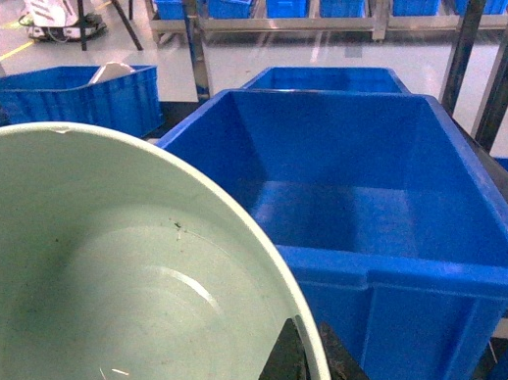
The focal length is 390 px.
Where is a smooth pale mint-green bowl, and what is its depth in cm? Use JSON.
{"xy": [122, 301], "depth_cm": 11.7}
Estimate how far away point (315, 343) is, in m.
0.08
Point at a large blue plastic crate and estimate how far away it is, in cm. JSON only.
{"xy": [342, 78], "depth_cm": 102.7}
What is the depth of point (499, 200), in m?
0.34
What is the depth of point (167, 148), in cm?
45.6
